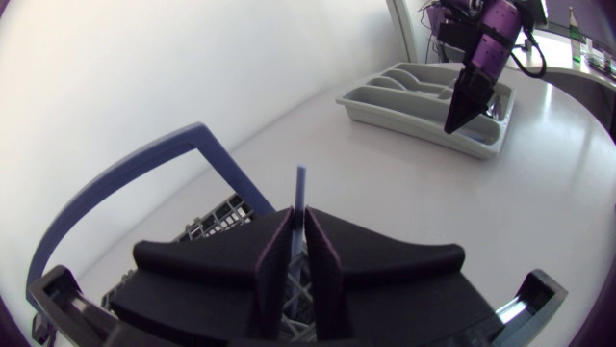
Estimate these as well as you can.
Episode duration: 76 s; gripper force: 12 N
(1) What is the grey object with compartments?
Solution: Tray
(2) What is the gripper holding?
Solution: It is holding a thin, pale-blue, stick-like object.
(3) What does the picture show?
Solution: A robot gripper holds a thin pale-blue object above a dark basket with a blue handle, with a grey compartment tray and another robot arm on the white table beyond.
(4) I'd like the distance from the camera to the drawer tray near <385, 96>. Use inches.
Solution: 17.6 in
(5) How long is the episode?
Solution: 76 seconds
